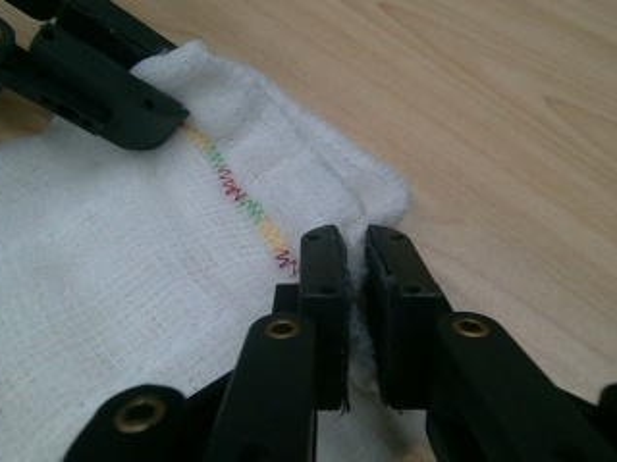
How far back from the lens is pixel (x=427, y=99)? 14.7 cm
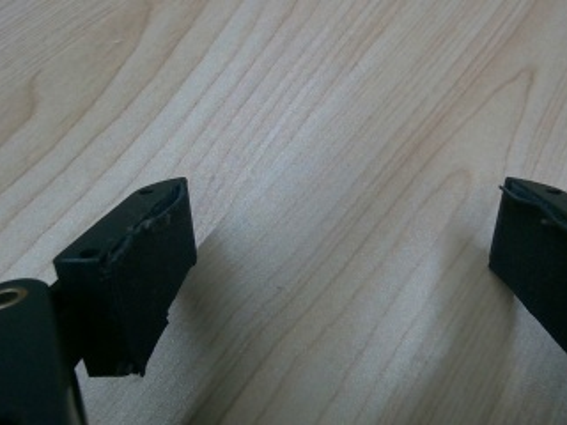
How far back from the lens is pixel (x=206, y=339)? 9.5 cm
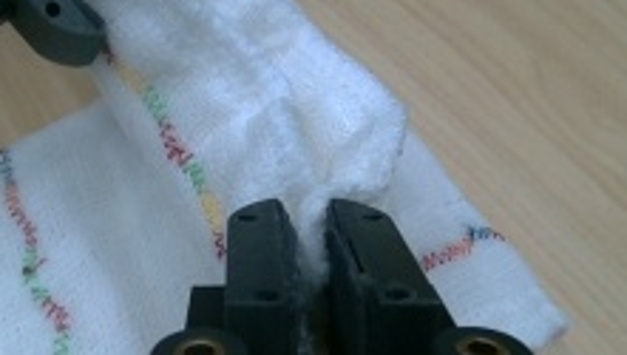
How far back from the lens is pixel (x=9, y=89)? 20.8 cm
